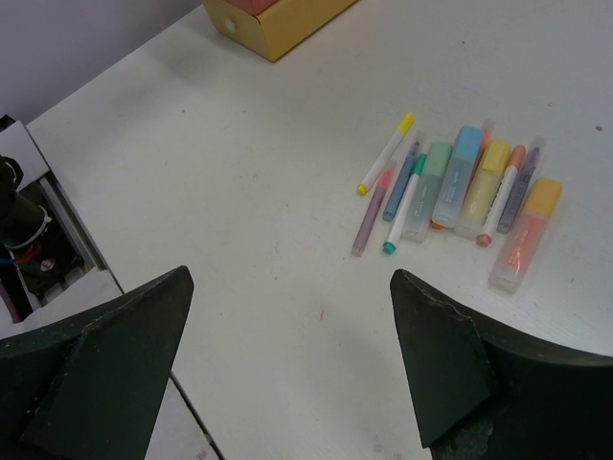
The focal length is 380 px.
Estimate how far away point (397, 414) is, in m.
0.297
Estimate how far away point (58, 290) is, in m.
0.451
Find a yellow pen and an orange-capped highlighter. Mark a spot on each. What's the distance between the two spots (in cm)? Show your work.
Yellow pen: at (488, 176), depth: about 36.9 cm
Orange-capped highlighter: at (513, 261), depth: about 32.3 cm
Difference across the image: about 8.0 cm
Depth difference = 36.9 - 32.3 = 4.6 cm
Straight-line distance = sqrt(difference across the image^2 + depth difference^2) = sqrt(8.0^2 + 4.6^2) = 9.2 cm
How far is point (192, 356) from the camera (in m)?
0.365
